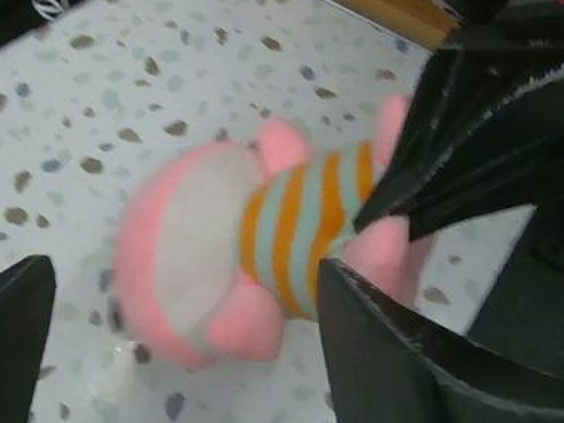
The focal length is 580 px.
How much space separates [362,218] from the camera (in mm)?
230

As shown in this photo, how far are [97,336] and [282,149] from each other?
22.0cm

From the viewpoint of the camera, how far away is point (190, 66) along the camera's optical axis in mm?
511

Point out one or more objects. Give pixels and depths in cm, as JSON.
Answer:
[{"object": "pig", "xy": [229, 251], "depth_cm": 25.0}]

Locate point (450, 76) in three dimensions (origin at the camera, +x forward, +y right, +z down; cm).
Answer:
(21.5, 6.1, -4.9)

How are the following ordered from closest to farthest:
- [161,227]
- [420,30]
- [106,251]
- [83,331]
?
[161,227]
[83,331]
[106,251]
[420,30]

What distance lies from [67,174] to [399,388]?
0.41 meters

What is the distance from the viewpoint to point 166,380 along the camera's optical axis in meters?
0.40

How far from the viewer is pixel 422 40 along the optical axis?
0.55 metres

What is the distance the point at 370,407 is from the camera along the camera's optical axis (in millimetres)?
101

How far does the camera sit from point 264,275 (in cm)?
24.4

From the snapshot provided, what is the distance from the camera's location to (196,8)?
539mm

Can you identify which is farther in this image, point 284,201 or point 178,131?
point 178,131

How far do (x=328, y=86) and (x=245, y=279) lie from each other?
0.31 meters

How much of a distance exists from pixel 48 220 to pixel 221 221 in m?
0.24

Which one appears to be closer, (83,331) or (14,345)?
(14,345)

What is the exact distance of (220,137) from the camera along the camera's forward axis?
1.592 feet

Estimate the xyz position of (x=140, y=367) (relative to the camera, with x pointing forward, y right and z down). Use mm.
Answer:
(401, -99, 108)
